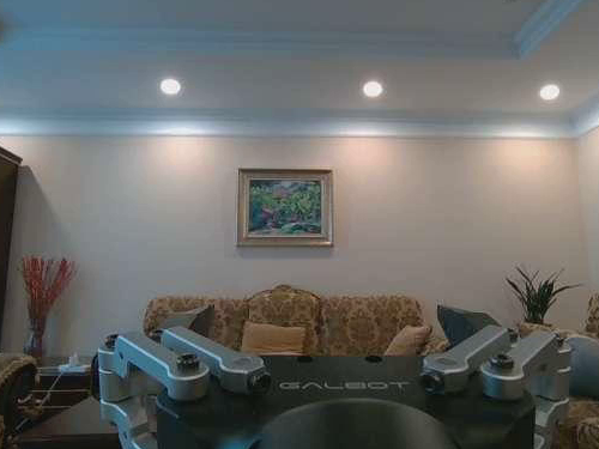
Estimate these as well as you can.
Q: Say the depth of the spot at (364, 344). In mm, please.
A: Depth: 3447 millimetres.
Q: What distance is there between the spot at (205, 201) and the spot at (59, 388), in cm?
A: 173.4 centimetres
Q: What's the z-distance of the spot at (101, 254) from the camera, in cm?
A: Its depth is about 382.9 centimetres.
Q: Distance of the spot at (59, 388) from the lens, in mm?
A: The depth is 2855 millimetres.
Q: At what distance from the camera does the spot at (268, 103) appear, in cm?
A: The camera is 395.8 centimetres from the spot at (268, 103).
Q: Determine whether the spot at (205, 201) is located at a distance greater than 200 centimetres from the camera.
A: yep
